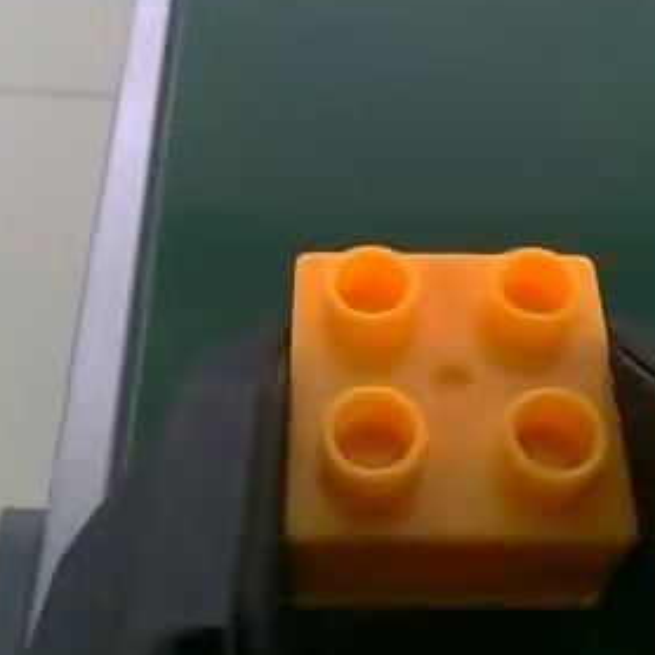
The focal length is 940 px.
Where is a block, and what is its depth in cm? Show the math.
Position in the image: (458, 422)
Edges: (459, 253), (459, 606)
Apparent span = 606 - 253 = 353 px
Real span ~ 3.4 cm
Distance from the camera = focal length * real span / apparent span = 940 * 3.4 / 353 = 9.1 cm
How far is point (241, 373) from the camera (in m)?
0.084
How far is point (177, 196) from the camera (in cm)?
11.8
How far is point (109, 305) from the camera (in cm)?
11.0
